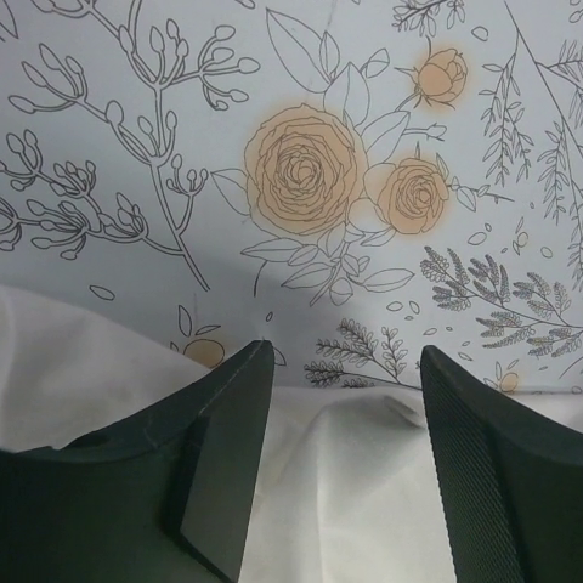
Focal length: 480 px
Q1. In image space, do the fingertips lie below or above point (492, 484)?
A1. Above.

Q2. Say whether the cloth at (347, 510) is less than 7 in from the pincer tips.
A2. Yes.

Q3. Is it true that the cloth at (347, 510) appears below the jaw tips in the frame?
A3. Yes.

